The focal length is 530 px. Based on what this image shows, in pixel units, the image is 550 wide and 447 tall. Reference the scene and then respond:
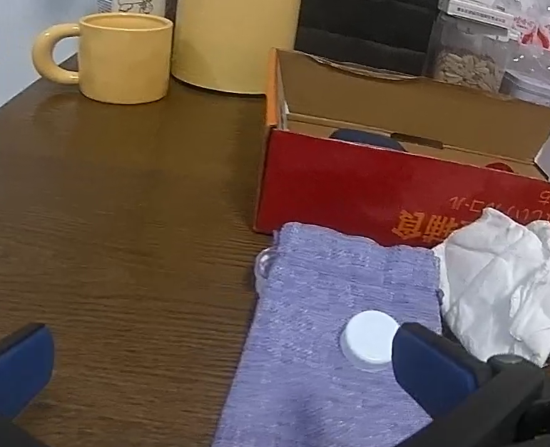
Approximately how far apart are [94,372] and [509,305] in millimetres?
201

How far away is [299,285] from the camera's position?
10.51 inches

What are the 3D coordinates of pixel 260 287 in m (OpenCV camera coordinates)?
(-0.008, 0.033, 0.274)

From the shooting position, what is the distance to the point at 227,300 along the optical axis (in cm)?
28.0

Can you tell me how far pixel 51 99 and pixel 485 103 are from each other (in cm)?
44.6

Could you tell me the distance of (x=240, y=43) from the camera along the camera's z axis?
0.55 metres

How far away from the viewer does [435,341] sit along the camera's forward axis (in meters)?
0.13

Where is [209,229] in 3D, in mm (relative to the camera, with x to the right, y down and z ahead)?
(-41, 4, 336)

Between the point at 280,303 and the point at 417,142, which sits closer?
the point at 280,303

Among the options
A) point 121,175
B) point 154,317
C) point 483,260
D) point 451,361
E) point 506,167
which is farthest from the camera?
point 506,167

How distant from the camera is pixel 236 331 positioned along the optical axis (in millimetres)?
259

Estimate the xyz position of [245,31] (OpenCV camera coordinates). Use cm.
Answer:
(-3.0, -20.4, 54.0)

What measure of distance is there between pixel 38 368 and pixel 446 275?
0.24 m

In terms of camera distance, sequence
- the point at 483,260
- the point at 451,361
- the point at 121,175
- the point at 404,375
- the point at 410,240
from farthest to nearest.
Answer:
the point at 121,175 > the point at 410,240 > the point at 483,260 > the point at 404,375 > the point at 451,361

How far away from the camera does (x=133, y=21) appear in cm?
52.9

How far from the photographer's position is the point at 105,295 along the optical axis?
26.4cm

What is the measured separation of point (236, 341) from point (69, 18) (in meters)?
0.72

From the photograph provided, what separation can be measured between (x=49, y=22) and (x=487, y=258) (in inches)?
30.44

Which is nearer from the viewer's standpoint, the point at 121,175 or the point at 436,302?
the point at 436,302

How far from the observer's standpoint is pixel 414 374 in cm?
13.0

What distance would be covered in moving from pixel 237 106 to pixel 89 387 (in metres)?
0.39

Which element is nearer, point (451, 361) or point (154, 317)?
point (451, 361)

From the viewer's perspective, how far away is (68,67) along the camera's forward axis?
1.865ft
